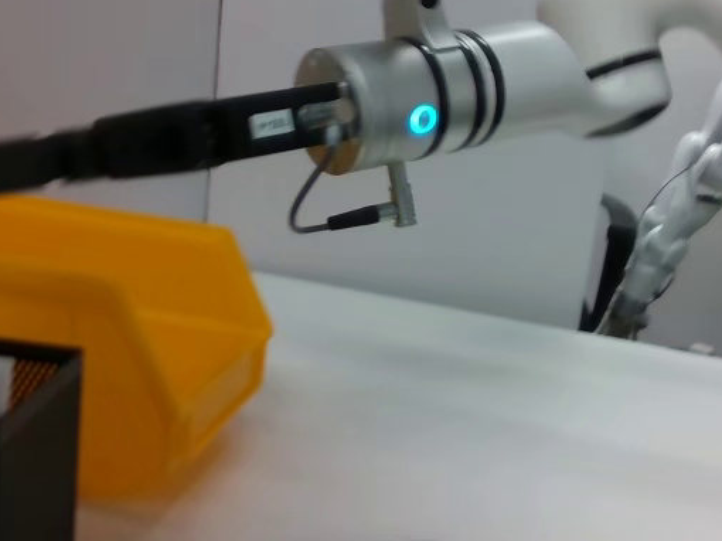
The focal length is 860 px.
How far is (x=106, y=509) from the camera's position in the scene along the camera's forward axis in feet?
1.456

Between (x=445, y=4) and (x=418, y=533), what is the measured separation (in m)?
0.540

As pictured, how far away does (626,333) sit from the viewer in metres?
2.090

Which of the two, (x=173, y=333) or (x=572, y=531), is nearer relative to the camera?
(x=572, y=531)

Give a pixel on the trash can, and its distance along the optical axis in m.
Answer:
(136, 332), 0.414 m

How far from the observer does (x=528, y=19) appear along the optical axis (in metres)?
0.813

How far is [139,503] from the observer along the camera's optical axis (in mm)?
451

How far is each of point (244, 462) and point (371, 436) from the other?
90 mm

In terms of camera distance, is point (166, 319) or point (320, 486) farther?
point (166, 319)

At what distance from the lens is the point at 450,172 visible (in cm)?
86.2

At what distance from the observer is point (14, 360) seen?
353mm

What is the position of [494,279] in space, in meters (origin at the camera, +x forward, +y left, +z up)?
(0.881, -0.137, -0.009)

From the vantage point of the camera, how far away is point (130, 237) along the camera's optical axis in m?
0.544

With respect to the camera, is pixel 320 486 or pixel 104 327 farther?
pixel 320 486

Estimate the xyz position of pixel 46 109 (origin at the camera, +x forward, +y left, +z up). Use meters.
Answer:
(0.638, 0.231, 0.118)

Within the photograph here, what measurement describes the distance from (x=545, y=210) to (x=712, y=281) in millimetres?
1911

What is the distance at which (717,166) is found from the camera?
1.811 metres

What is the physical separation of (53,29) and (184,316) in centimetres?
24.6
